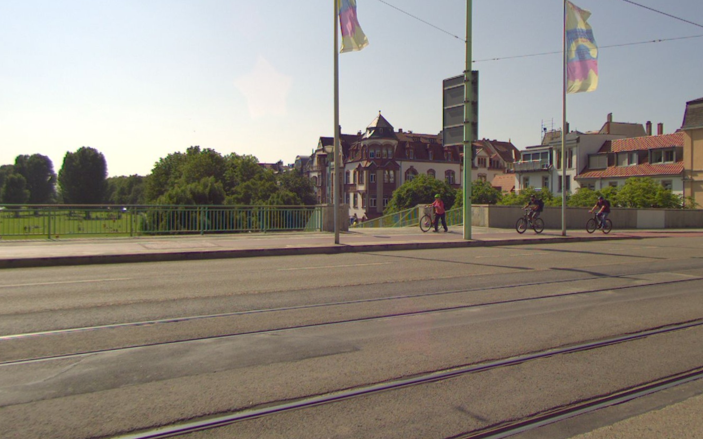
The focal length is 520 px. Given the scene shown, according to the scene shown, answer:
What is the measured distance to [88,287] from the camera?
854cm

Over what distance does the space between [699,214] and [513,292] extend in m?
32.5

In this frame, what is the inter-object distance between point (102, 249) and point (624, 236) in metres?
19.8

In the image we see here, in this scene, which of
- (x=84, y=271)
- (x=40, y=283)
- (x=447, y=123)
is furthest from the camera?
(x=447, y=123)

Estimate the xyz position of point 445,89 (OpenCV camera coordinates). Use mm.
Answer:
(3727, -4971, 20546)

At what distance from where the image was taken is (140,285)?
28.7ft

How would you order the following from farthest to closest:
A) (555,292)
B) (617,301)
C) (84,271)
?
1. (84,271)
2. (555,292)
3. (617,301)

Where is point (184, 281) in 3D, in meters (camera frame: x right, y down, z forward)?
(-2.89, 1.04, 9.10)

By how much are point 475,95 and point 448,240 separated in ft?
17.7

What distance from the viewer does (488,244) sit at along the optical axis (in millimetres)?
17660

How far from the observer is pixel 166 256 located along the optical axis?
1365cm

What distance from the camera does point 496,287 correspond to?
328 inches

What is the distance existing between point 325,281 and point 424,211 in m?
14.0

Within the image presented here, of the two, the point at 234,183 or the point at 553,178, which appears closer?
the point at 553,178

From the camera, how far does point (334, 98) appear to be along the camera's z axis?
16.6 meters

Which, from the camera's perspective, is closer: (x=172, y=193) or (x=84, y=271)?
(x=84, y=271)

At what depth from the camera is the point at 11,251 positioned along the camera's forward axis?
1240 centimetres

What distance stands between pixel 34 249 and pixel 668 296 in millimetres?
13394

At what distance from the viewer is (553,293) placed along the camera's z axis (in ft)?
25.8

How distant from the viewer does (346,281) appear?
8527 mm

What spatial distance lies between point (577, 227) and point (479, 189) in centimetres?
3235

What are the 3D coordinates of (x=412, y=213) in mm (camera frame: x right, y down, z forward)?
(3226, -317, 27488)

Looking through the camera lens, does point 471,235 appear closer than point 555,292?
No
